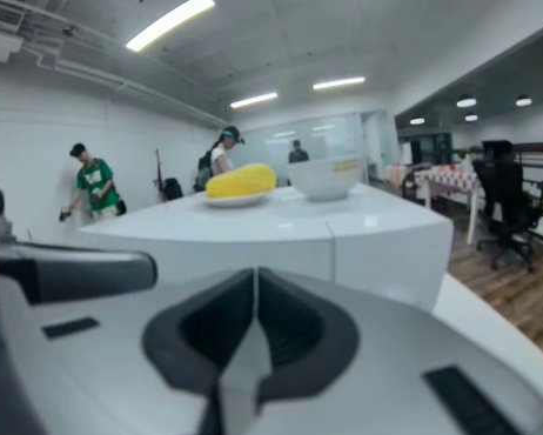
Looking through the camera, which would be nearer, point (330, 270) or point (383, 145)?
point (330, 270)

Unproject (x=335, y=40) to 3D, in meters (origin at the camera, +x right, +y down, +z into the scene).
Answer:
(1.533, -3.739, 2.598)

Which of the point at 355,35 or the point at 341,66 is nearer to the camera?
the point at 355,35

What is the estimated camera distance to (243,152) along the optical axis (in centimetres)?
517.5

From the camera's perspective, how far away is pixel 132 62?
1840mm

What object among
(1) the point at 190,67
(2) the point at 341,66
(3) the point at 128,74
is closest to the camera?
(3) the point at 128,74

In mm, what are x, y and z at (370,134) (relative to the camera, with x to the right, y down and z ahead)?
(2852, -2209, 4312)

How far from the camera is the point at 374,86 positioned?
381.3 centimetres

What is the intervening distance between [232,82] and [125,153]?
334.9cm

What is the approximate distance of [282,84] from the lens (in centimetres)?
432.1

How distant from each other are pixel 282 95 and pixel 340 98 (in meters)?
1.702

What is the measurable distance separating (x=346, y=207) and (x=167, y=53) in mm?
4390

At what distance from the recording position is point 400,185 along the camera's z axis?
9.749 feet

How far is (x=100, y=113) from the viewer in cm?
179.8

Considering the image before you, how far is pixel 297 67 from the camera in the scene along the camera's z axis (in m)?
3.432

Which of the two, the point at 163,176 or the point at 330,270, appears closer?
the point at 330,270

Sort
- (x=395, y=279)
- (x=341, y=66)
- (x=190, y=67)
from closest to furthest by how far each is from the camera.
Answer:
(x=395, y=279) → (x=190, y=67) → (x=341, y=66)

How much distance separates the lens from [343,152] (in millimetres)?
4533

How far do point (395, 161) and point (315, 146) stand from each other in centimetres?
233.9

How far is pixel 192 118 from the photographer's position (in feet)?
13.315

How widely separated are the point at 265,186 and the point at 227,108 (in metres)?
6.094

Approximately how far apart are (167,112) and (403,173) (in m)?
5.124

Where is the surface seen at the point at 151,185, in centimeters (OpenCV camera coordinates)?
(-239.6, -57.1, 301.8)
